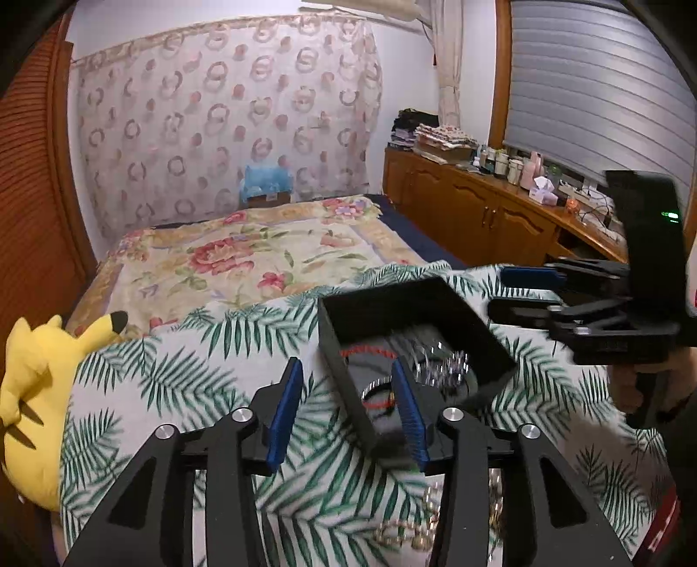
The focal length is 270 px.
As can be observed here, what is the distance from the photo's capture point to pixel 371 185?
7.046 feet

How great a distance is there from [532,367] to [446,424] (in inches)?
9.77

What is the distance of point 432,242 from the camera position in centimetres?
110.6

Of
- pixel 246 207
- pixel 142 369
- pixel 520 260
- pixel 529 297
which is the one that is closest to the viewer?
pixel 142 369

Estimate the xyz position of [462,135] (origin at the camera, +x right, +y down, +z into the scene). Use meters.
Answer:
(0.765, -1.081, 1.437)

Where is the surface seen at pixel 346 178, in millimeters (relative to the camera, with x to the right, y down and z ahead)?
(-15, -940, 1976)

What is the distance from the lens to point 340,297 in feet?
0.757

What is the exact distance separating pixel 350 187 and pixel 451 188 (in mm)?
857

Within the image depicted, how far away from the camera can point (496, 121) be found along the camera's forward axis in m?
1.354

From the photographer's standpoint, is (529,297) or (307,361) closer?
(307,361)

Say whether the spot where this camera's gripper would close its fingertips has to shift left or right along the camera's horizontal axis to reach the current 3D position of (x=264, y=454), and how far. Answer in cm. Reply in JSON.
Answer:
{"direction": "left", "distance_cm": 2.3}

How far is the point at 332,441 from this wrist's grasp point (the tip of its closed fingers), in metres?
0.093

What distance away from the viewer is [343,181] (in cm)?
197.9

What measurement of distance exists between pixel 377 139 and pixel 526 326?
220.2 cm

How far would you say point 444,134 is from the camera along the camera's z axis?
55.05 inches

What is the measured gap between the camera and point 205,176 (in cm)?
156.7

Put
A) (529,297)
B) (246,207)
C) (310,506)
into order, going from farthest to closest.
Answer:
(246,207) → (529,297) → (310,506)

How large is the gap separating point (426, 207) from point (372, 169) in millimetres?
642

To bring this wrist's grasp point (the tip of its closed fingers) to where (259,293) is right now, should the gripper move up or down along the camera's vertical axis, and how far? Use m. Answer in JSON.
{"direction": "up", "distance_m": 0.046}

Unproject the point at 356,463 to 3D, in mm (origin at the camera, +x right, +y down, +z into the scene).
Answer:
(6, 123, 171)

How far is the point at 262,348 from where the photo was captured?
0.251 m

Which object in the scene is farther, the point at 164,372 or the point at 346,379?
the point at 164,372

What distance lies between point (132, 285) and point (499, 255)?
1.684 meters

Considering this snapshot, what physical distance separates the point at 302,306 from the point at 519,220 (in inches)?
49.61

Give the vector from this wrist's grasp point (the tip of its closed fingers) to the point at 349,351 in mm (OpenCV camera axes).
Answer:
(1, 16, 116)

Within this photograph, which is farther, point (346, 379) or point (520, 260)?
point (520, 260)

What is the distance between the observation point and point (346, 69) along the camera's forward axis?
4.738 feet
